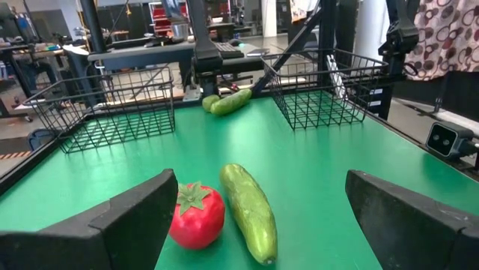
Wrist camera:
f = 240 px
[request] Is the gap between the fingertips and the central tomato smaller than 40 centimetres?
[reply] Yes
